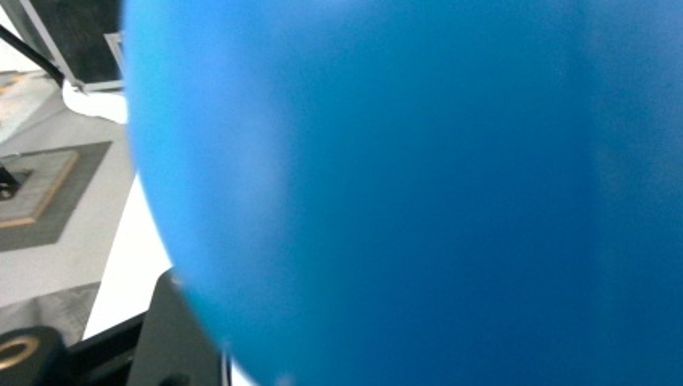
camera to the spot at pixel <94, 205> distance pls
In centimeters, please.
About 122.6 centimeters from the camera.
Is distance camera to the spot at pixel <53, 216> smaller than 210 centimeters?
yes
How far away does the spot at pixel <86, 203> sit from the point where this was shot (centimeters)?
It's 123.7 centimeters away.
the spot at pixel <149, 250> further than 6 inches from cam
yes
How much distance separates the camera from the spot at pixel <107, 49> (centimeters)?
Close to 155.0 centimeters.
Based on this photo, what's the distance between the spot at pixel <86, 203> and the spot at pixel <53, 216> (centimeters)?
approx 10.1 centimeters
